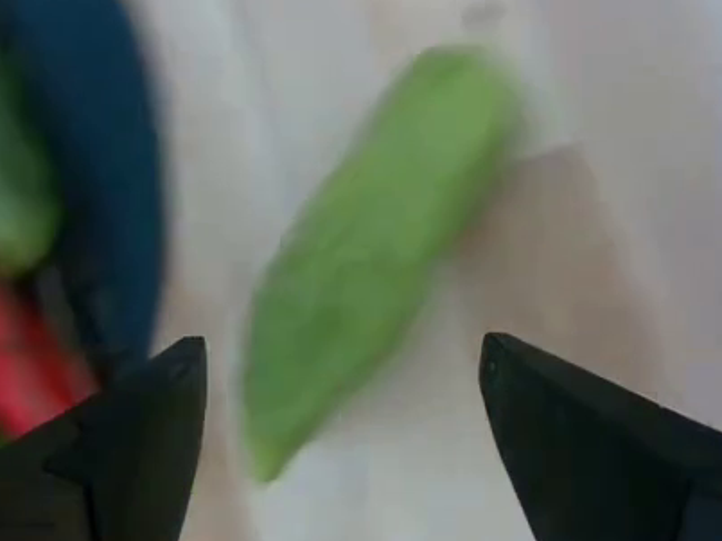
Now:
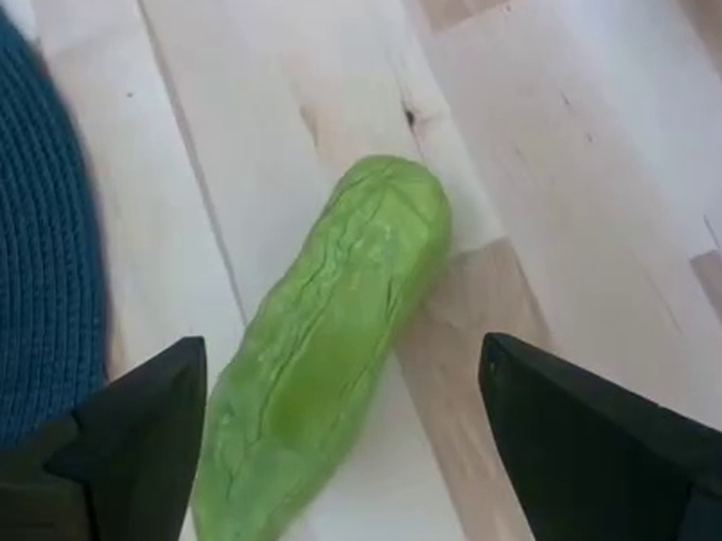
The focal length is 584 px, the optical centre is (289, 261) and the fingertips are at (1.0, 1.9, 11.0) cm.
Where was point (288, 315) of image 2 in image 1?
[335, 210]
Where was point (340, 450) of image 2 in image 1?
[385, 343]
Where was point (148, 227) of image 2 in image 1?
[203, 114]
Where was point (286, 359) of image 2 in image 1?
[333, 251]
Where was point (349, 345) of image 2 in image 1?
[397, 240]
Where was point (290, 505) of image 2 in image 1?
[335, 392]
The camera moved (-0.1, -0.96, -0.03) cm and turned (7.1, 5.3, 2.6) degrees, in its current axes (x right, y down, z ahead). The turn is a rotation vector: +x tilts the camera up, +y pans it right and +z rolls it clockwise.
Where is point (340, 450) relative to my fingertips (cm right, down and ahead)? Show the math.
In image 1: (385, 343)
Lens distortion: small
Without the rotation = (385, 343) rotated by (-7.1, -5.3, -2.6) degrees = (337, 414)
Parallax in y = 414 - 450 = -36 px
Pixels from centre = 414 - 261 = 153 px
Depth = (focal length * move down - pixels from centre * move ahead) / parallax = (584 * (-0.96) - 153 * (-0.03)) / (-36) = (-560.64 - (-4.59)) / (-36) = -556.05 / (-36) = 15.4 cm
Right of the camera = (x - centre x) * depth / focal length = (340 - 289) * 15.4 / 584 = 1.3 cm
Down from the camera = (y - centre y) * depth / focal length = (450 - 261) * 15.4 / 584 = 5.0 cm
Offset = (right, down, depth) - fingertips = (1.3, 5.0, 15.4) - (1.0, 1.9, 11.0) = (0.3, 3.1, 4.4) cm
Between the fingers? no
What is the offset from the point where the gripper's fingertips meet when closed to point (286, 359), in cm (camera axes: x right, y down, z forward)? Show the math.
In image 1: (333, 251)
Lens distortion: small
Without the rotation = (333, 251) rotated by (-7.1, -5.3, -2.6) degrees = (280, 323)
Parallax in y = 323 - 359 = -36 px
Pixels from centre = 323 - 261 = 62 px
Depth = (focal length * move down - pixels from centre * move ahead) / parallax = (584 * (-0.96) - 62 * (-0.03)) / (-36) = (-560.64 - (-1.86)) / (-36) = -558.78 / (-36) = 15.5 cm
Right of the camera = (x - centre x) * depth / focal length = (286 - 289) * 15.5 / 584 = -0.1 cm
Down from the camera = (y - centre y) * depth / focal length = (359 - 261) * 15.5 / 584 = 2.6 cm
Offset = (right, down, depth) - fingertips = (-0.1, 2.6, 15.5) - (1.0, 1.9, 11.0) = (-1.1, 0.7, 4.5) cm
Between the fingers? no
